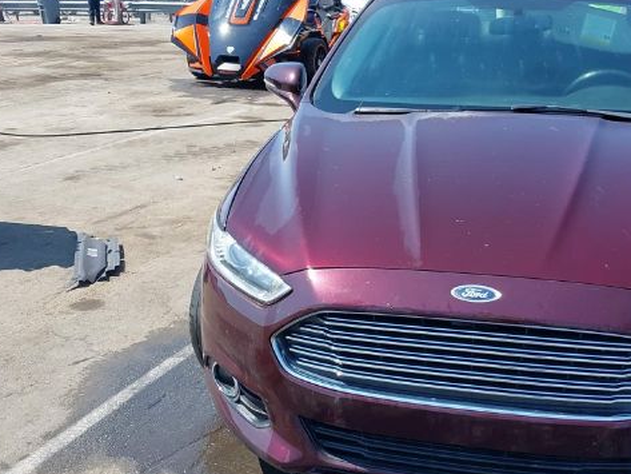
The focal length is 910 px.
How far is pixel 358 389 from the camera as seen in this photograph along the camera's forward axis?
253 cm

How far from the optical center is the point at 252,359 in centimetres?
269

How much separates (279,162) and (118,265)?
2441 millimetres

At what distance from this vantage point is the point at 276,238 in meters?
2.82

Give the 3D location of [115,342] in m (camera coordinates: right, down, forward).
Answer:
(-0.99, 0.52, 4.51)

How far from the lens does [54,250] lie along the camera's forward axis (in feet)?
19.3

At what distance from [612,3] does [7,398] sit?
330 cm

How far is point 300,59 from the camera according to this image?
1290 cm

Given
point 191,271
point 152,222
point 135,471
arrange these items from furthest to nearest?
point 152,222 > point 191,271 > point 135,471

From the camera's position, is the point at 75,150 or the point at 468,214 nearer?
the point at 468,214

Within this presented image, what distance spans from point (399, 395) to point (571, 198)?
0.88 m

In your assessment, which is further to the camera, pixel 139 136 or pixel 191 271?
pixel 139 136

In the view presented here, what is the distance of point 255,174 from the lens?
3343mm

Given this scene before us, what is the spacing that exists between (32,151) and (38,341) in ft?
15.8

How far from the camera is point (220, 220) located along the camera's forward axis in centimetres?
313

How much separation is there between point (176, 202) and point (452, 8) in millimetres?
3327

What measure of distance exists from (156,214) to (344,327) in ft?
14.3

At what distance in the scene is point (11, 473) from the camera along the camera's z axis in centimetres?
338

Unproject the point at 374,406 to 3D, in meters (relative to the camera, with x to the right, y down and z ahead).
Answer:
(0.16, 0.47, 2.50)

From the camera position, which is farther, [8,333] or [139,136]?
[139,136]

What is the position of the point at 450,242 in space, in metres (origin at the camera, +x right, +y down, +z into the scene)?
(0.40, 0.02, 2.65)

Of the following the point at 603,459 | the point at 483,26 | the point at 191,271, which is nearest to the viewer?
the point at 603,459

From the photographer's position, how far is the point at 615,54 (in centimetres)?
395
